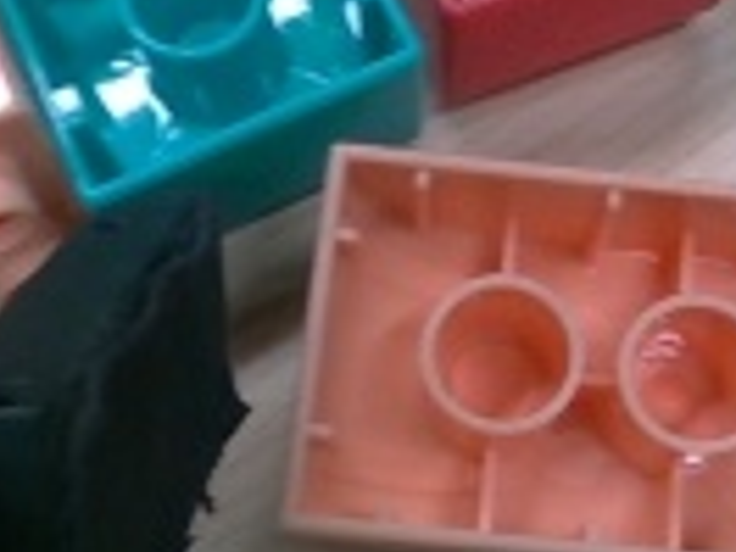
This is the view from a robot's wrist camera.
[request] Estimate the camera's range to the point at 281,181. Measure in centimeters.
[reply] 11.6
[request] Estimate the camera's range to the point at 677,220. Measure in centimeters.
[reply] 10.0
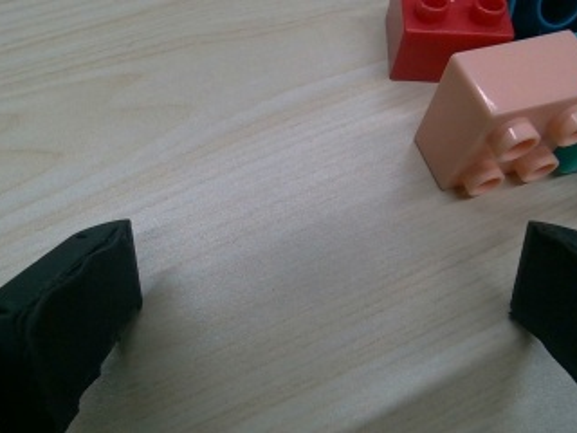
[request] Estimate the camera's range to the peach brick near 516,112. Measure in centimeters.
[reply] 8.3
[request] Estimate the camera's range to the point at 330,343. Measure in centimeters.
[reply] 9.3
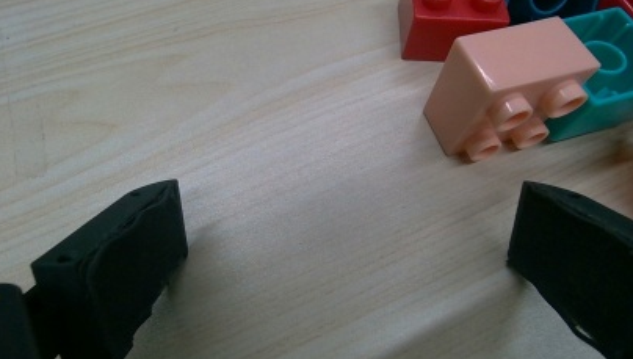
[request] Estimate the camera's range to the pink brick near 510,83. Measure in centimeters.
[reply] 8.3
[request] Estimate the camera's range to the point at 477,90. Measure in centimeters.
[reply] 8.6
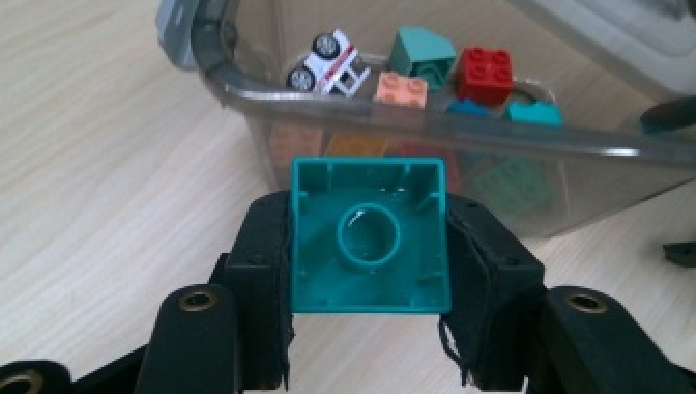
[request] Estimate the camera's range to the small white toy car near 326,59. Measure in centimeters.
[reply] 26.9
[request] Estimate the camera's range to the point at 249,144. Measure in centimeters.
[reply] 29.3
